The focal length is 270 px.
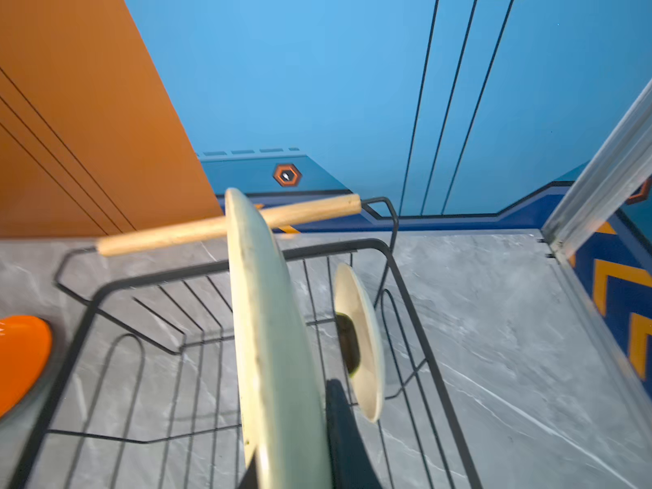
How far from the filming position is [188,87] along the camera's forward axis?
1.111 ft

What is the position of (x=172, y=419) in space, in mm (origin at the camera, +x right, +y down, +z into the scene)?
(-193, 205, 342)

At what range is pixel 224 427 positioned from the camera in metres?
0.333

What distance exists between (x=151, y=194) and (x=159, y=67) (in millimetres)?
223

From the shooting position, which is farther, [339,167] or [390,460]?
[339,167]

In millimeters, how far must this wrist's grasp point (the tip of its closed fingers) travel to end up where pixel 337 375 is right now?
287

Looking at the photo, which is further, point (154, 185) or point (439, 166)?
point (154, 185)

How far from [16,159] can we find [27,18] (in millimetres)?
248

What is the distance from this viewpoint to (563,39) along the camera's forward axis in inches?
11.54

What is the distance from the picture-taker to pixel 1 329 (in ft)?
1.322

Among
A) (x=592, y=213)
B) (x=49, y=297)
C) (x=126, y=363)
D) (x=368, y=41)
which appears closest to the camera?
(x=368, y=41)

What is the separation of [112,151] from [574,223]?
0.735 meters

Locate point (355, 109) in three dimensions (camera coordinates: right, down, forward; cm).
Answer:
(3.7, -16.5, 35.5)

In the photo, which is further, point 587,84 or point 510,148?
point 510,148

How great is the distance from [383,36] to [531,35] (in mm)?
153

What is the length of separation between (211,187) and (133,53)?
0.195 metres

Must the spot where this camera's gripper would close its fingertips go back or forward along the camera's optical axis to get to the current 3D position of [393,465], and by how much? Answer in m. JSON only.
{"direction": "forward", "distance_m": 0.209}

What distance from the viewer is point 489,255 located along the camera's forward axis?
452 mm

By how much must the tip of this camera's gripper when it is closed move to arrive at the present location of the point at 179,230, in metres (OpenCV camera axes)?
(-0.135, -0.061, 0.159)

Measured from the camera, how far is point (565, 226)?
0.461 meters

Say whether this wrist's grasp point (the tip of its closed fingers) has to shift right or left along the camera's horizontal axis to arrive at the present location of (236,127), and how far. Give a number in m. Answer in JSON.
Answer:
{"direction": "left", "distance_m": 0.122}

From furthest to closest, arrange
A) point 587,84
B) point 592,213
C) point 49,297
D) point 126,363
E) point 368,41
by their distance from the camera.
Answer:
point 49,297, point 592,213, point 126,363, point 587,84, point 368,41

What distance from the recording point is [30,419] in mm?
353

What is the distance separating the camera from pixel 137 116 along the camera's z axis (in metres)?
0.369

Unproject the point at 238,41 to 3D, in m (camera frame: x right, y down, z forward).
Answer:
(-0.099, -0.214, 0.300)

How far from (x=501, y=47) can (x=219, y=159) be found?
38.3 cm

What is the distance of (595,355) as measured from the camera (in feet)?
1.174
